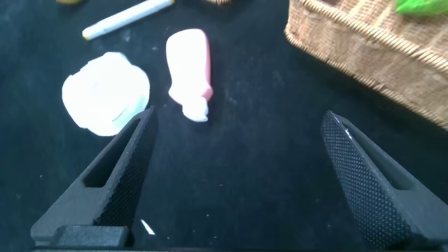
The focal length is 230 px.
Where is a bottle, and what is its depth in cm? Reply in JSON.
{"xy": [190, 92], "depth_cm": 25.6}
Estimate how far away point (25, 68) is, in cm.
37.0
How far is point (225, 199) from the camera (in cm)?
23.4
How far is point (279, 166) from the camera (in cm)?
23.3
